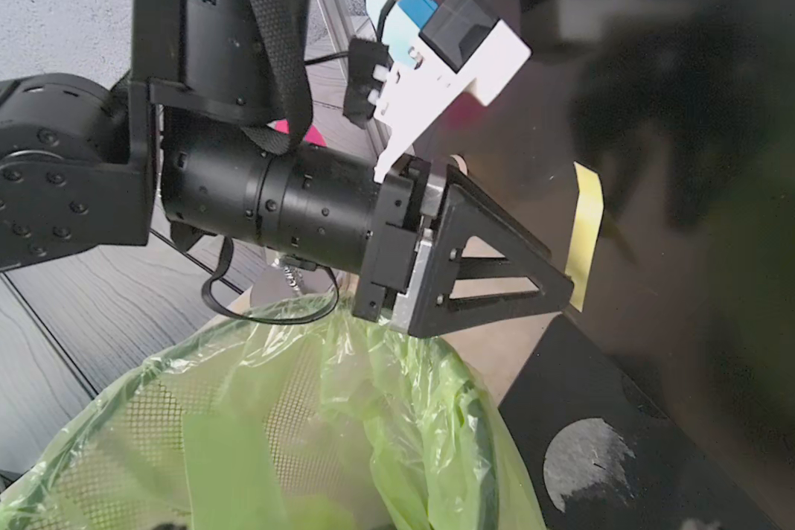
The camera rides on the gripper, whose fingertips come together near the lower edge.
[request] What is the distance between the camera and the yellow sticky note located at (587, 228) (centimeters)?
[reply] 25.9cm
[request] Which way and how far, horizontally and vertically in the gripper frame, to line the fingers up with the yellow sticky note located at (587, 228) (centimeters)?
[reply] right: 7.5cm / down: 2.4cm
